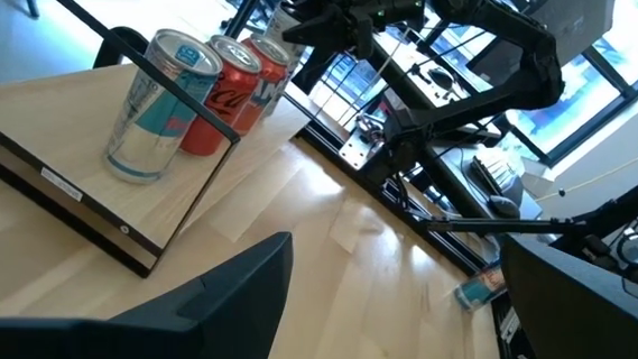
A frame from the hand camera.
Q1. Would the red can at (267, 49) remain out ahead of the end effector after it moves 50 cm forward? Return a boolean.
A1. False

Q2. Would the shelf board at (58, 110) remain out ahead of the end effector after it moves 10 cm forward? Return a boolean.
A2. True

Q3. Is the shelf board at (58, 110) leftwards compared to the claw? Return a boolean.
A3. True

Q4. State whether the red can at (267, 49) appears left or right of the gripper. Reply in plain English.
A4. The red can at (267, 49) lies to the gripper's left.

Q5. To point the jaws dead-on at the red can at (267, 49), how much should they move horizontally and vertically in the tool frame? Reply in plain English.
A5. To center the red can at (267, 49) on the tool axis, the gripper moves 12.0 cm left and 5.7 cm up.

